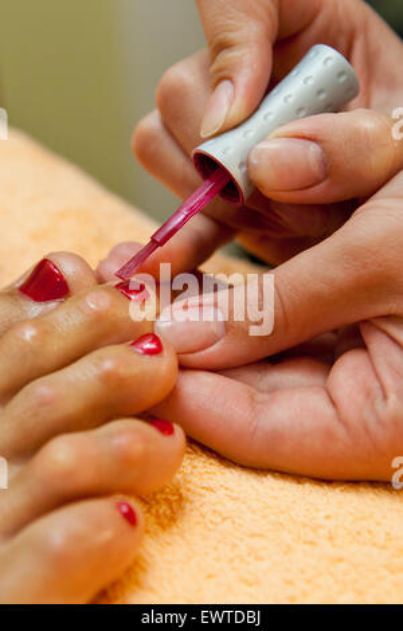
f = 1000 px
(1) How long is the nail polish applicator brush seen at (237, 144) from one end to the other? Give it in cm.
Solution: 6.3 cm.
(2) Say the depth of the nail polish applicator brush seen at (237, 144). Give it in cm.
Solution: 19.7 cm.
